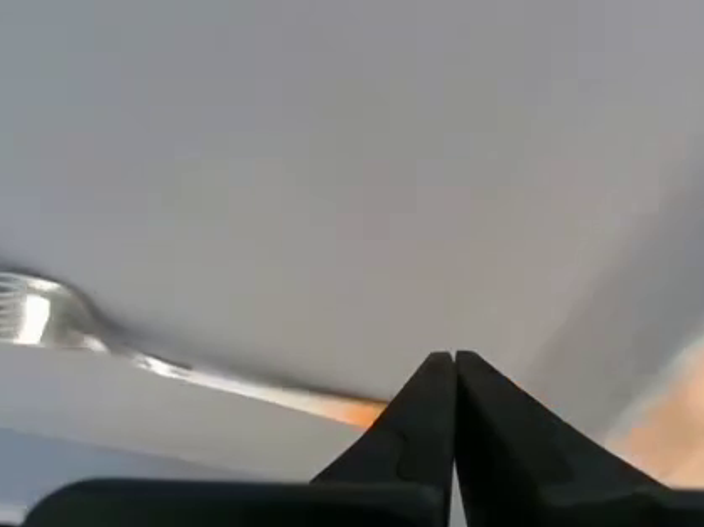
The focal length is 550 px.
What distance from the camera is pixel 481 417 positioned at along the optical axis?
76mm

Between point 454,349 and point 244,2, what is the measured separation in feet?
0.409

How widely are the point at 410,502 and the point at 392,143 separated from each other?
123 mm

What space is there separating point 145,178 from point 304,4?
2.40 inches

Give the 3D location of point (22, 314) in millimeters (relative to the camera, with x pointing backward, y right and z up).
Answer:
(-165, -96, -15)

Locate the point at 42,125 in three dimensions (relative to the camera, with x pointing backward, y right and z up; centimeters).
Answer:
(-13.9, -7.5, 3.4)

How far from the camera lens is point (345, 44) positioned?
0.436 ft

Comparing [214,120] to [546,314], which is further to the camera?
[546,314]

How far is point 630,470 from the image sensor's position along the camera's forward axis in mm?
58

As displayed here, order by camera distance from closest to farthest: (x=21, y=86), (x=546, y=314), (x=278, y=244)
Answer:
(x=21, y=86)
(x=278, y=244)
(x=546, y=314)

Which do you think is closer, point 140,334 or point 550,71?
point 550,71

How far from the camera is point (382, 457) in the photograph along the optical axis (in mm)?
62

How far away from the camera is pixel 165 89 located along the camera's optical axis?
0.136m

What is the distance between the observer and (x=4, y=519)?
19.0 centimetres

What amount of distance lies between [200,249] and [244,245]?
12 mm

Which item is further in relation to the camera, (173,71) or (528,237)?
(528,237)

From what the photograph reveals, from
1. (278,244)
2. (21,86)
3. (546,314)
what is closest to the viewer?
(21,86)

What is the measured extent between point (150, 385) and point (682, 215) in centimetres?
18.0

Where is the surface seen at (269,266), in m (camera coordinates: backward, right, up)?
(-0.166, -0.024, -0.001)

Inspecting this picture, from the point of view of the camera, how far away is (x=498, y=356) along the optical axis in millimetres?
193

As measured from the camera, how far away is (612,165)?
0.154 meters

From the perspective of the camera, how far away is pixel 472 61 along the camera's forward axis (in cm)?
13.6

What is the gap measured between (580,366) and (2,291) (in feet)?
0.625
